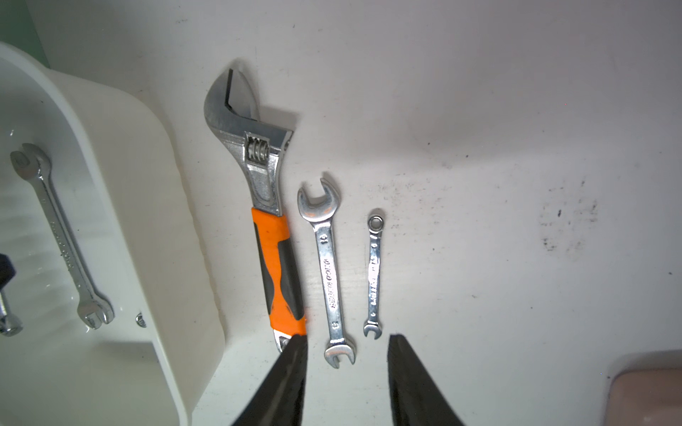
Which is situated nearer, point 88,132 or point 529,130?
point 88,132

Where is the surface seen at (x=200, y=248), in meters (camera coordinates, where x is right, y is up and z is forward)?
(-0.112, -0.027, 0.190)

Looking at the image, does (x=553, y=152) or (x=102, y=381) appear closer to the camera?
(x=553, y=152)

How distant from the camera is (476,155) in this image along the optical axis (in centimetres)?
15.3

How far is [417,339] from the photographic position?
193mm

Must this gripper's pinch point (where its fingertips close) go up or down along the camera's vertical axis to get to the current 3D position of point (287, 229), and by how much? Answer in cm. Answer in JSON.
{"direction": "up", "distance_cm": 3.9}

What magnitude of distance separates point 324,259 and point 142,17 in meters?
0.189

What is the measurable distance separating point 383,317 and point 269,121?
6.35 inches

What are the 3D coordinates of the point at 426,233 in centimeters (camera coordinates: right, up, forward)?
(6.0, -1.4, 16.9)

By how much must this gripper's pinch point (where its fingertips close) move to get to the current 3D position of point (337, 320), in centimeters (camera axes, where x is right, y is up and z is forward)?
(-0.4, -3.0, 9.6)

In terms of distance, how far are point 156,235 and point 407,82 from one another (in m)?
0.175

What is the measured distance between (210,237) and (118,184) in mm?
74

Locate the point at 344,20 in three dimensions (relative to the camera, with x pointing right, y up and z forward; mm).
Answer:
(2, 106, 141)

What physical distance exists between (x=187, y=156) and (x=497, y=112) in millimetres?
208

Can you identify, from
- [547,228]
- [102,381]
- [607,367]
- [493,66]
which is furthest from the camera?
[102,381]

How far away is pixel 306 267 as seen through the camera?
0.612ft

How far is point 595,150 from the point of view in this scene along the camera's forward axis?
146 mm

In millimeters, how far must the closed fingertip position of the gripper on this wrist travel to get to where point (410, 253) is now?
96

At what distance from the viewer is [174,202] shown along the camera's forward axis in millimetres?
166

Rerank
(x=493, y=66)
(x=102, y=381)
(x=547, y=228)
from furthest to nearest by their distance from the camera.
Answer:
1. (x=102, y=381)
2. (x=547, y=228)
3. (x=493, y=66)

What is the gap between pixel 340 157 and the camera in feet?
0.530

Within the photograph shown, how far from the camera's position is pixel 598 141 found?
14.4cm

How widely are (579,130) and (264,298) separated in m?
0.242

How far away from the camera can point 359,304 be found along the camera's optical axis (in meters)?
0.190

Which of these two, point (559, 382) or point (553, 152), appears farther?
point (559, 382)

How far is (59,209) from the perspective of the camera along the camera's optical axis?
0.191 metres

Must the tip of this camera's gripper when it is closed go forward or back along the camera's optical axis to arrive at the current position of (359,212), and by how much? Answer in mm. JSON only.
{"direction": "forward", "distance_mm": 75}
